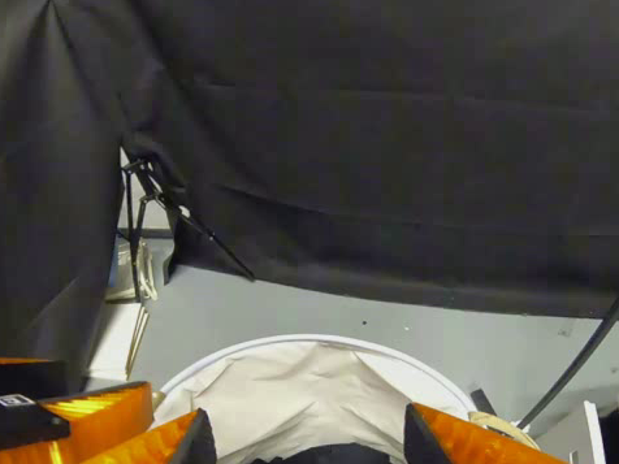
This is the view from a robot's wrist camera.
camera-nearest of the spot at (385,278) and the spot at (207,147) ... The spot at (207,147)
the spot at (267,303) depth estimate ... 1.189 m
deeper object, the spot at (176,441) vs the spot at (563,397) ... The spot at (563,397)
